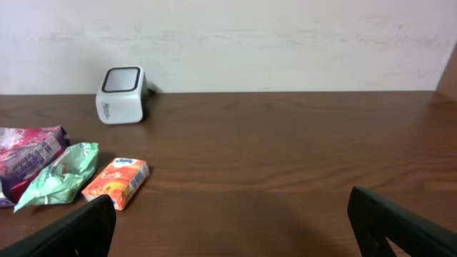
Q1. Please estimate how far the packet located at (53,189) lies ahead of the gripper tips along its pointing axis.
A1. 0.15 m.

Q2. How far across, left or right, is the small orange tissue pack located at (116,183) from the jaws?
A2. 0.14 m to the left.

Q3. The red-blue-white foil pack located at (32,146), left of the hand or right of it?
A3. Left.

Q4. How far ahead of the fingertips, in the direction they point, is the small orange tissue pack located at (116,183)?
A4. 0.17 m.

